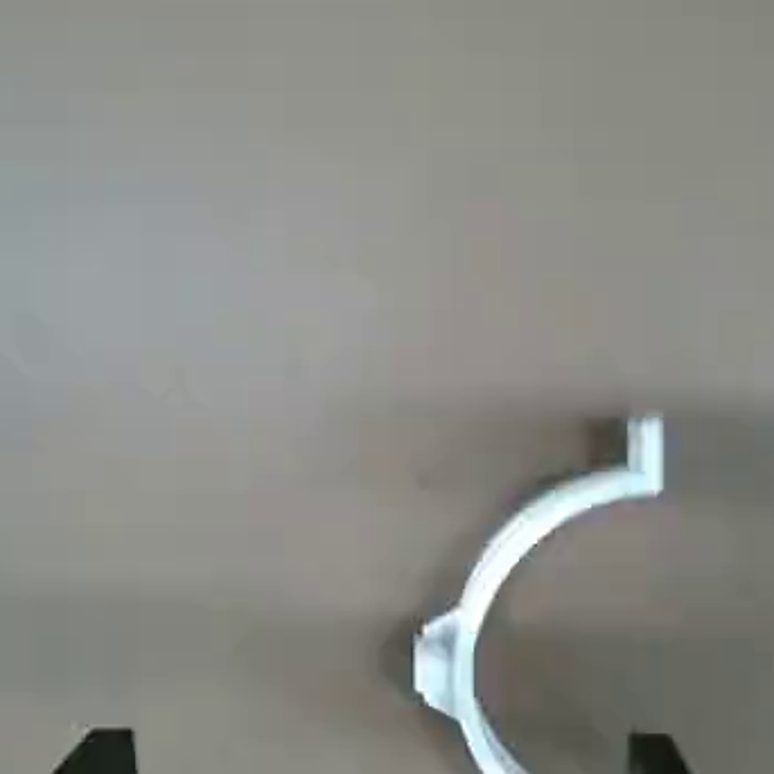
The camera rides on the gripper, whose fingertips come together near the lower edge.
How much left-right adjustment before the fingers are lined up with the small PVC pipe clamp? right: 0.010 meters
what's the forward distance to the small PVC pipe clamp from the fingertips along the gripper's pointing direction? approx. 0.106 meters
